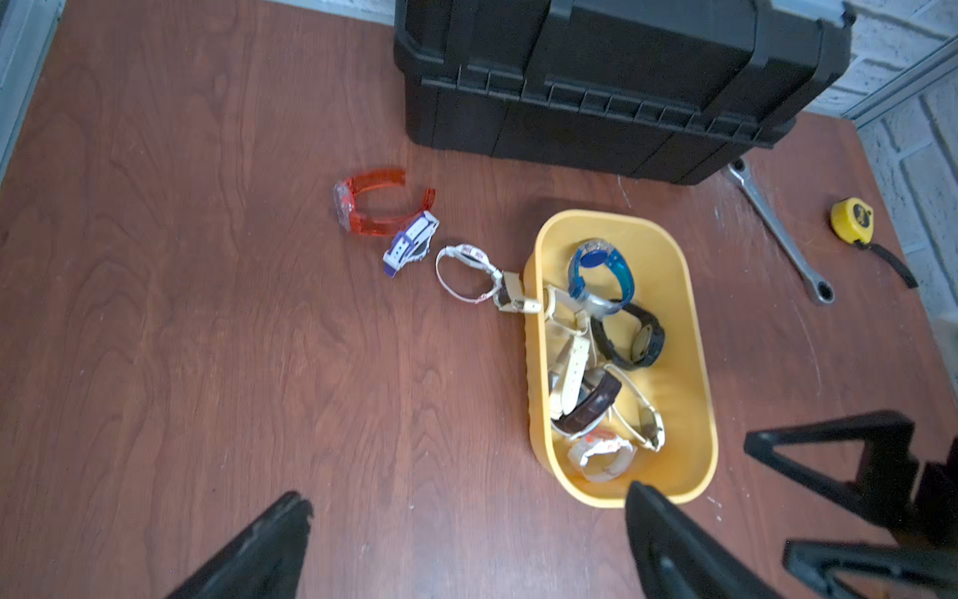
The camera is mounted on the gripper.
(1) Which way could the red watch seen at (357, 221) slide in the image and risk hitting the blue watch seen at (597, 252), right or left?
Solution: Right.
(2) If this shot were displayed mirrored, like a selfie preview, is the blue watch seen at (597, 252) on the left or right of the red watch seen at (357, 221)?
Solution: Left.
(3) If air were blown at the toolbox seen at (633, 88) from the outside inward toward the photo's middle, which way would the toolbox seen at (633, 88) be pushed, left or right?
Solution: Left.
